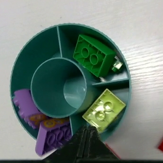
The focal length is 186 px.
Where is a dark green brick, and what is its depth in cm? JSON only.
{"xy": [94, 53], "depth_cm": 22.2}
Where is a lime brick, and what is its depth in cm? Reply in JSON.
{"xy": [104, 110], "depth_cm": 23.1}
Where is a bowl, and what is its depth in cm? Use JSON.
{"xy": [14, 79], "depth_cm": 23.1}
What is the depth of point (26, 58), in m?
0.235
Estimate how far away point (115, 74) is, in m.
0.248
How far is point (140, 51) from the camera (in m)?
0.286
